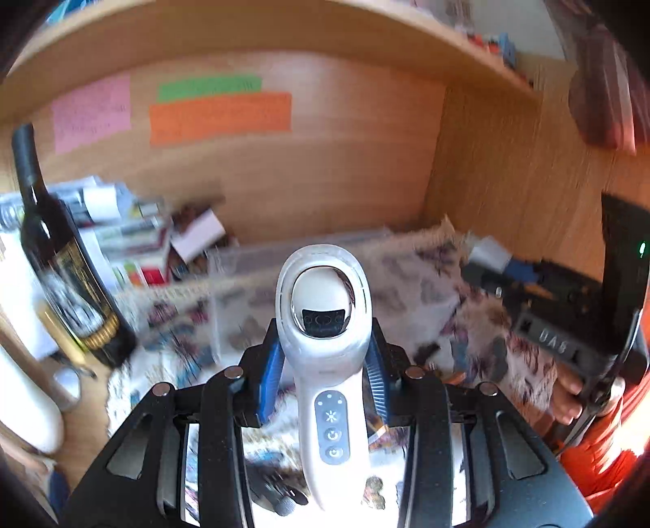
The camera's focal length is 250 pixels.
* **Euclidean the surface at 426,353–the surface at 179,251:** 34.4 cm.
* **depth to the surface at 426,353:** 27.8 cm.
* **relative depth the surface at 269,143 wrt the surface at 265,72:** 7.2 cm.
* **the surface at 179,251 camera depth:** 29.0 cm.
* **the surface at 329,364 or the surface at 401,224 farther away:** The surface at 401,224.
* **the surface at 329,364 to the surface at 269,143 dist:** 33.6 cm.
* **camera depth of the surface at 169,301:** 27.6 cm.
